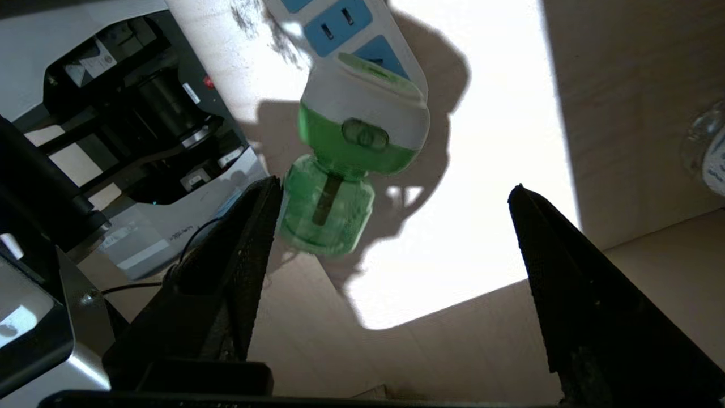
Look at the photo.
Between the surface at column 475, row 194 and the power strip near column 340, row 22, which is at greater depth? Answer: The surface at column 475, row 194
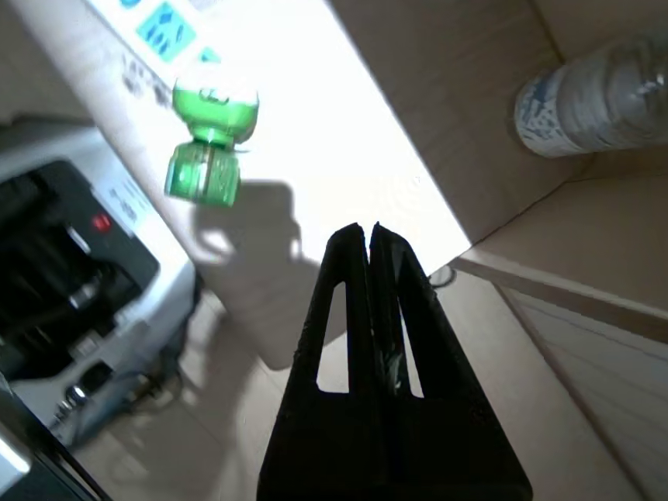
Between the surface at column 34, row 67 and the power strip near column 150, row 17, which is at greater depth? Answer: The surface at column 34, row 67
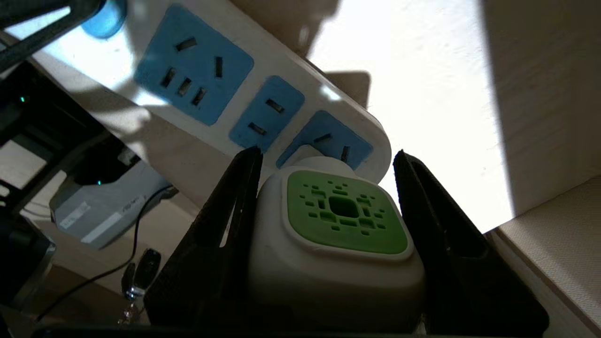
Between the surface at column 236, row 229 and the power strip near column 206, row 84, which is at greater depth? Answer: The power strip near column 206, row 84
